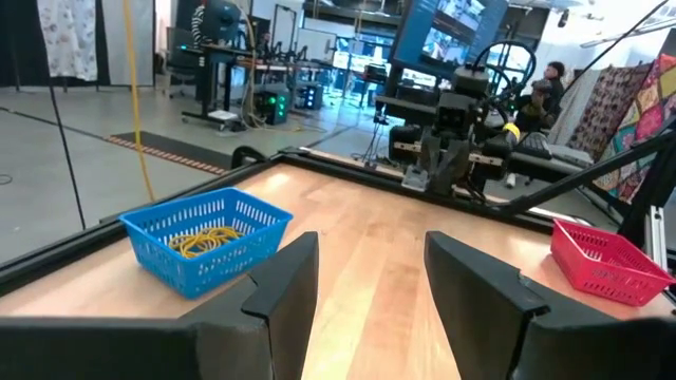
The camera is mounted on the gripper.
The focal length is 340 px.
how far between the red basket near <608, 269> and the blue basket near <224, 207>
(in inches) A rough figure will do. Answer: 21
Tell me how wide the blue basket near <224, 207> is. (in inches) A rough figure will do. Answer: 6
